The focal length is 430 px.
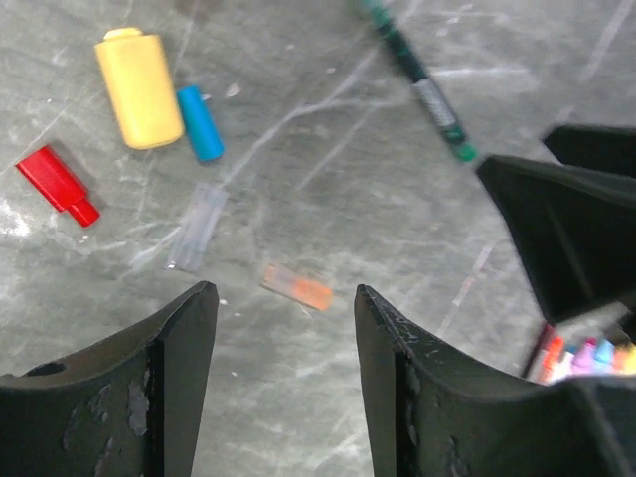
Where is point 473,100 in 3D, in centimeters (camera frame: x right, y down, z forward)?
(8.8, -7.8, 24.6)

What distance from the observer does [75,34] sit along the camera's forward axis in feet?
0.52

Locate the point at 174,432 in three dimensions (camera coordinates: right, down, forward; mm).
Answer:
(-34, 45, 98)

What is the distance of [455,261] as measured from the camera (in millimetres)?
277

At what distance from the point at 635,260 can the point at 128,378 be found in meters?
0.17

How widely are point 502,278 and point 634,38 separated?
17.9cm

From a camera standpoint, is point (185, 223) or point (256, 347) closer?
point (185, 223)

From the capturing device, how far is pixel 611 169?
207 mm

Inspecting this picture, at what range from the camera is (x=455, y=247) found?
27.3 cm

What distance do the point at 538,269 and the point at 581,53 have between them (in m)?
0.17

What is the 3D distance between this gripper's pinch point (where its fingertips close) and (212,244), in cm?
7.1

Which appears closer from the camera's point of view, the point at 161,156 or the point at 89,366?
the point at 89,366

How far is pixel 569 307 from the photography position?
0.573ft

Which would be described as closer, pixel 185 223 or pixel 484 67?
pixel 185 223

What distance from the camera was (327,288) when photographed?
242 mm

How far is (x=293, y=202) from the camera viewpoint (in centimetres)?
21.8

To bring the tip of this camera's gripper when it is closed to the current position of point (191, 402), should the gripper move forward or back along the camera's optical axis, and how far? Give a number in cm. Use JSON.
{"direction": "back", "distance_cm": 3.6}

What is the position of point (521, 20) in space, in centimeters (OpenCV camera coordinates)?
(11.4, -12.3, 24.4)

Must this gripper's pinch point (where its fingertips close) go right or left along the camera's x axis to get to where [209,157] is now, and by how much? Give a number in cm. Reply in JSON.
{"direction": "left", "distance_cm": 3.6}

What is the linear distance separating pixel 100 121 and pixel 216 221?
0.06 meters

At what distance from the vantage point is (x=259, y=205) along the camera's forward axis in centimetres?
21.1

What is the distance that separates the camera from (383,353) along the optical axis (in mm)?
98

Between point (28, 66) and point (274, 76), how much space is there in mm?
98

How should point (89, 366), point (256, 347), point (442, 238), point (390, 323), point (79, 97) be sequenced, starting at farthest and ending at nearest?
point (442, 238)
point (256, 347)
point (79, 97)
point (390, 323)
point (89, 366)

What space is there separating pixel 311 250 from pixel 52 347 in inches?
5.17

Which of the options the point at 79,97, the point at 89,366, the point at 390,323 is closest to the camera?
the point at 89,366

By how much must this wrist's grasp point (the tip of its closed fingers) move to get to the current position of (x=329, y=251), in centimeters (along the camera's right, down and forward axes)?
(1.7, -1.1, 8.6)
